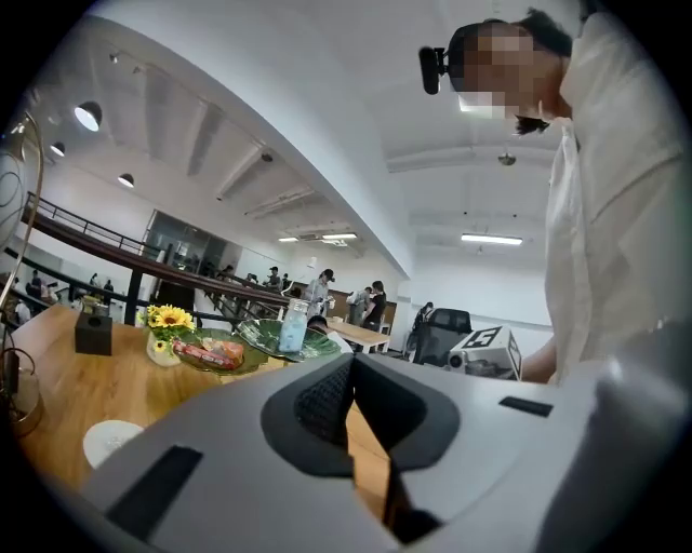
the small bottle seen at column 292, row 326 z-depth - 9.8 in.
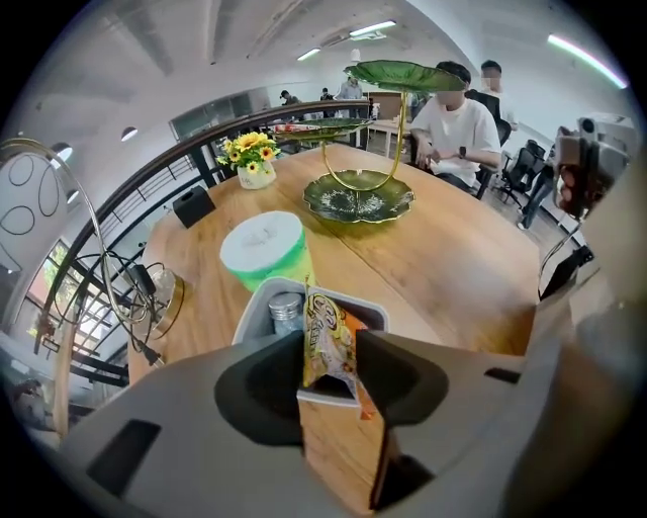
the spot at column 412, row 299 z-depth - 8.0 in.
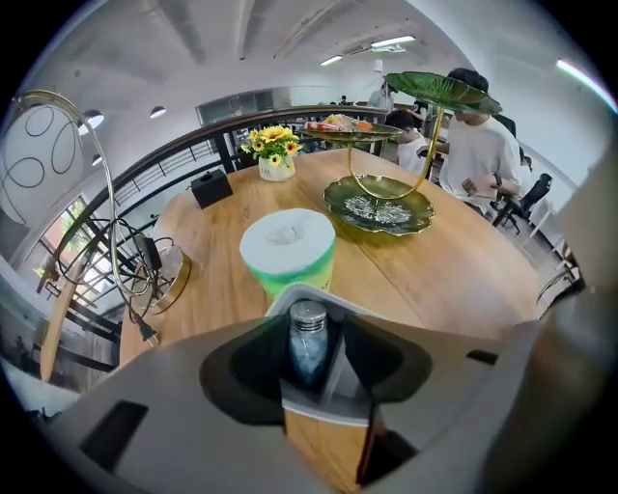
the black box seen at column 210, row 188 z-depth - 14.9 in.
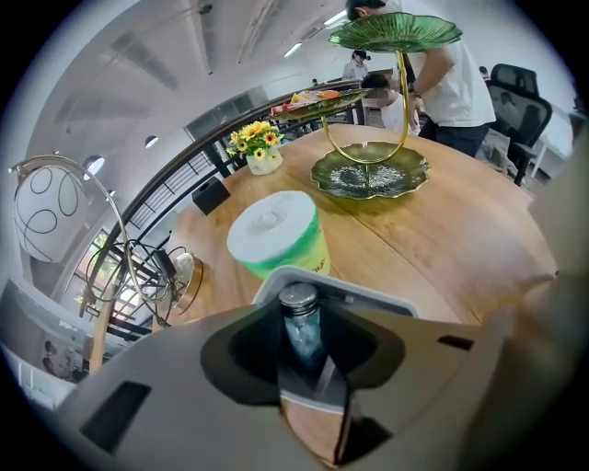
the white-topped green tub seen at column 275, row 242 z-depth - 4.5 in.
